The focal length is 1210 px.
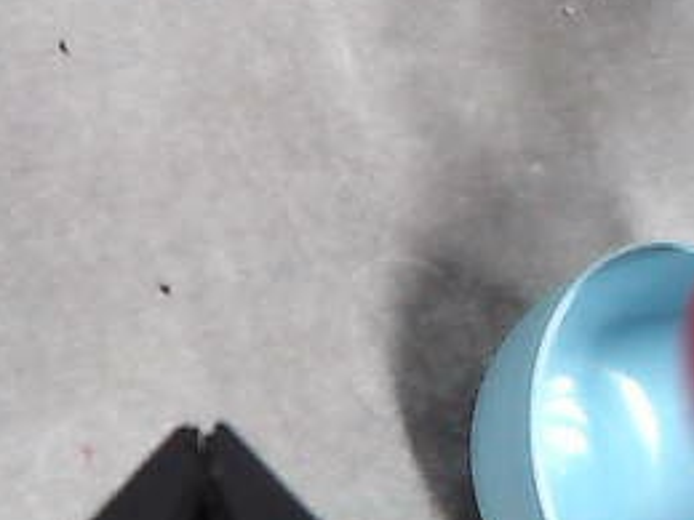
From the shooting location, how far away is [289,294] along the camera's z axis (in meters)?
0.348

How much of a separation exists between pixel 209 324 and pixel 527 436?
8.8cm

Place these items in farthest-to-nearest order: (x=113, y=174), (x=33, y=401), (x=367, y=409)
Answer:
(x=367, y=409), (x=113, y=174), (x=33, y=401)

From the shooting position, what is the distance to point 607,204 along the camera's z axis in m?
0.424

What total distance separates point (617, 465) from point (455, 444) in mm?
62

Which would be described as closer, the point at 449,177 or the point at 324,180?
the point at 324,180

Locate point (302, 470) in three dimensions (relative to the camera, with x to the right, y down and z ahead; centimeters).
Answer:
(-1.2, 5.8, 33.7)

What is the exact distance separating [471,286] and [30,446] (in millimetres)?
151

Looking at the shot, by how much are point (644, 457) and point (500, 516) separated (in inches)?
3.20

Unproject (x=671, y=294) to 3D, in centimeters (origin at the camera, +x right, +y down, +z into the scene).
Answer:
(9.6, 1.0, 37.9)

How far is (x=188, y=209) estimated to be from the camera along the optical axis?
0.336 meters

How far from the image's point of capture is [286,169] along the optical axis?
14.06 inches

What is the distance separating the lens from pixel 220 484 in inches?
4.46

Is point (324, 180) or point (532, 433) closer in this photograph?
point (532, 433)

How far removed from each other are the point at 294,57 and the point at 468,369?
10.9 centimetres

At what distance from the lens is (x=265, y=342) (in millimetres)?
340

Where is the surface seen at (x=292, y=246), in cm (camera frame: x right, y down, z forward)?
(-1.6, -0.4, 35.2)

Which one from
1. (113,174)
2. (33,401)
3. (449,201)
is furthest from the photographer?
(449,201)

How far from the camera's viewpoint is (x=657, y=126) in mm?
446

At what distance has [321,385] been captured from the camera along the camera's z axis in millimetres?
346

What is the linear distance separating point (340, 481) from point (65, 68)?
5.44 inches

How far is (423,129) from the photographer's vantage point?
0.389m

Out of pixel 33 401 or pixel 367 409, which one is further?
pixel 367 409
